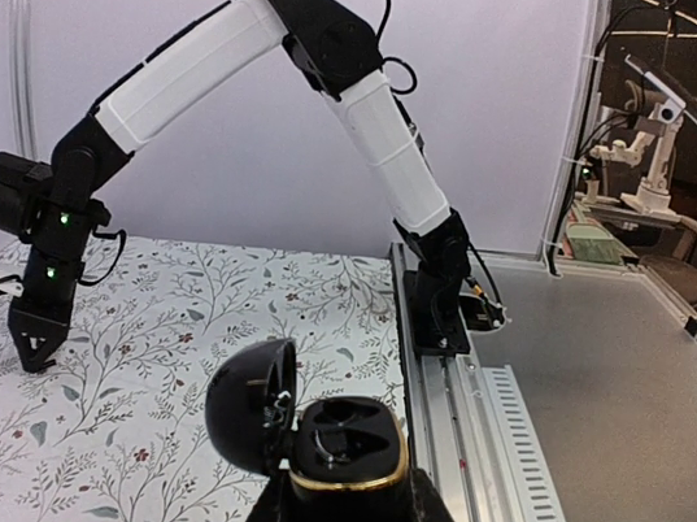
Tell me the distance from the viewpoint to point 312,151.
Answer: That's 714 millimetres.
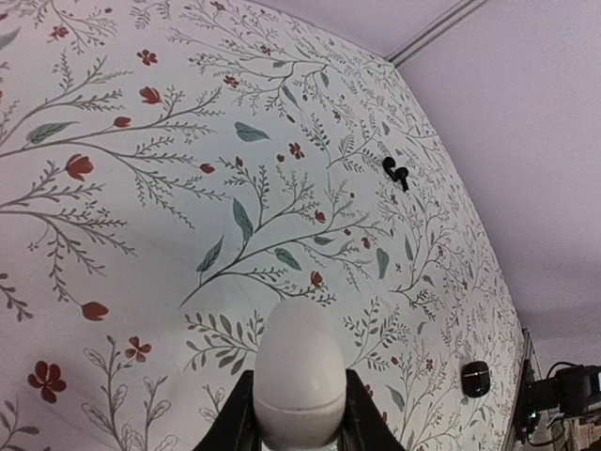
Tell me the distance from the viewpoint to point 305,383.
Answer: That's 67 millimetres.
